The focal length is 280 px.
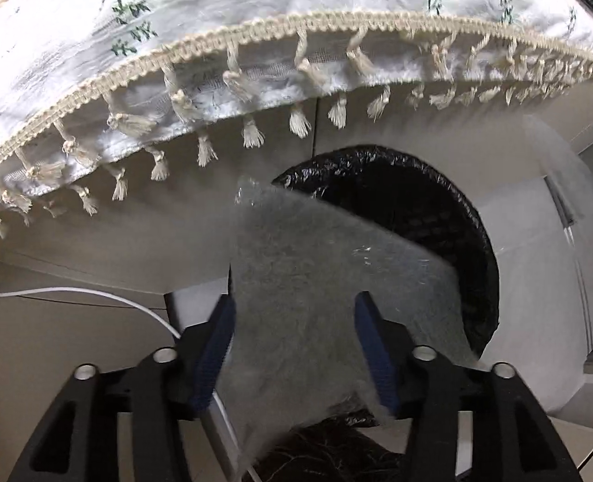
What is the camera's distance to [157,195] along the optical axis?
0.25 m

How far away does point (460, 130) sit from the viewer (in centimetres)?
29.3

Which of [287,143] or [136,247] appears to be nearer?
[287,143]

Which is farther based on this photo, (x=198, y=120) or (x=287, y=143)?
(x=287, y=143)

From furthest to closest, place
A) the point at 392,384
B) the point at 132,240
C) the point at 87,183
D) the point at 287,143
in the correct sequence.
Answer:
the point at 132,240
the point at 287,143
the point at 87,183
the point at 392,384

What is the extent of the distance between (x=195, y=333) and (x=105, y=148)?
4.48 inches

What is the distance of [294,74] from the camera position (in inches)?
4.90

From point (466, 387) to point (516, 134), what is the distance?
483 millimetres

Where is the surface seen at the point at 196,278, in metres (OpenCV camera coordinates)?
(-0.266, 0.101, 0.718)

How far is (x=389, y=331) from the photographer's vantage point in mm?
94

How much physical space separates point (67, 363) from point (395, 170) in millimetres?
545

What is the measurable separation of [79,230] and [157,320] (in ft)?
1.69

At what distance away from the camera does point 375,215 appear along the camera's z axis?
373 mm

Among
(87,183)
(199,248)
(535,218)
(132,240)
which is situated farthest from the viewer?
(535,218)

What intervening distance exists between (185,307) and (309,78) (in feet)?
2.80

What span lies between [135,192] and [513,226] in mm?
1276

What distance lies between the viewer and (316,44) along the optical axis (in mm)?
107

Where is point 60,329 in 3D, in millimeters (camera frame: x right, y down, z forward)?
(-376, 145, 320)

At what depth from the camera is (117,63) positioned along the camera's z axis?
3.25 inches

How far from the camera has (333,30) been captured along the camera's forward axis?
10.1cm

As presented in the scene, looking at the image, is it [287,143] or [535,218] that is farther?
[535,218]

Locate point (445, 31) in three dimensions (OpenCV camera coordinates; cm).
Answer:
(8.1, -11.2, 10.6)

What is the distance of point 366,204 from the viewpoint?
0.34 meters
